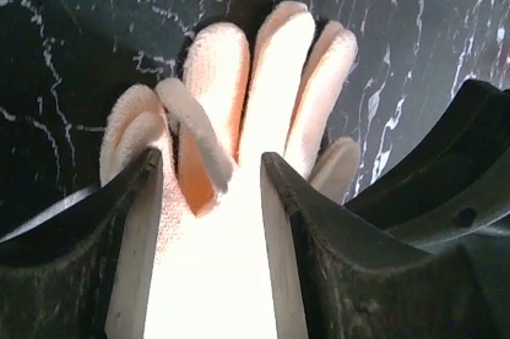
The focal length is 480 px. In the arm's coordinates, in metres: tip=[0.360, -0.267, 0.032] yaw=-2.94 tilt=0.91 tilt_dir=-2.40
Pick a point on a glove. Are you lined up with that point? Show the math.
Glove: at (210, 320)
Going straight down, the gripper lands at: (198, 155)
Gap right in the image ~ 0.006 m
Gap up in the image ~ -0.084 m
Image right, in the arm's axes = (cos(yaw), sin(yaw)) = (cos(-2.94), sin(-2.94)) = (-0.980, -0.200)
Image up, in the arm's axes = (-sin(yaw), cos(yaw)) = (0.200, -0.980)
Move = gap right * image right + gap up * image up = 0.006 * (-0.980, -0.200) + (-0.084) * (0.200, -0.980) = (-0.023, 0.081) m
Target = tip + move = (0.360, -0.267) + (-0.023, 0.081) = (0.337, -0.186) m
Distance to move = sqrt((-0.023)**2 + 0.081**2) = 0.084 m
Lined up (within 0.02 m)? 0.084 >= 0.02, so no
